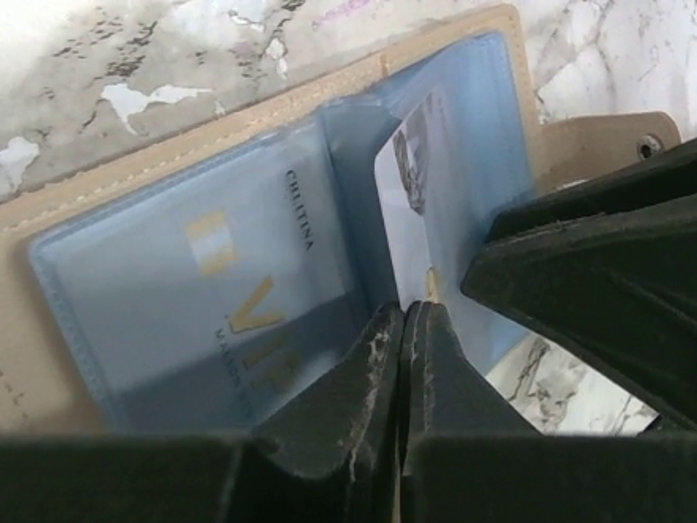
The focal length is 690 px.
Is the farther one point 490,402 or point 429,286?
point 429,286

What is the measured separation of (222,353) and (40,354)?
32mm

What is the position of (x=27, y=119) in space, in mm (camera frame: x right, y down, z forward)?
(-53, -24, 122)

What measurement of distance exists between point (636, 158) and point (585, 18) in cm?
6.5

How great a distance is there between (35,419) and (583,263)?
4.56 inches

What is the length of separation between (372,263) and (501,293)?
0.120 ft

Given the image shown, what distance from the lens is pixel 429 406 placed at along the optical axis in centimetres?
8.8

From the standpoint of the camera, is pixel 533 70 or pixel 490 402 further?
pixel 533 70

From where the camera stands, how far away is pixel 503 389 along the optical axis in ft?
0.73

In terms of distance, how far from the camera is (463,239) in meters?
0.18

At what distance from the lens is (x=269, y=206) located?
5.62 inches

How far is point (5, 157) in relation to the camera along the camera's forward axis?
12.1 centimetres

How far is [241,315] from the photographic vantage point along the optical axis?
14.2 cm

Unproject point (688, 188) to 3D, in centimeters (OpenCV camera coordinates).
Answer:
(8.6, -1.8, 16.2)

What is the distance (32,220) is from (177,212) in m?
0.02

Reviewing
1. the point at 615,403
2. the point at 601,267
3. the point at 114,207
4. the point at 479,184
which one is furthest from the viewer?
the point at 615,403

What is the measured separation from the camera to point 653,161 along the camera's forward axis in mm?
168

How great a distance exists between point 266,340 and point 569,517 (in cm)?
11.9

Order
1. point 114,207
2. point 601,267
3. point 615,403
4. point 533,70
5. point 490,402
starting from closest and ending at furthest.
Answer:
point 490,402
point 114,207
point 601,267
point 533,70
point 615,403

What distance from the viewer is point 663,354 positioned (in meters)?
0.16

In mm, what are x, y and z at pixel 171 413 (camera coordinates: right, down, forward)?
(-32, 28, 135)

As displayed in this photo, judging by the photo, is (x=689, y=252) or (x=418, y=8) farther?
(x=418, y=8)

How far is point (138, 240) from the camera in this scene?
0.13 meters
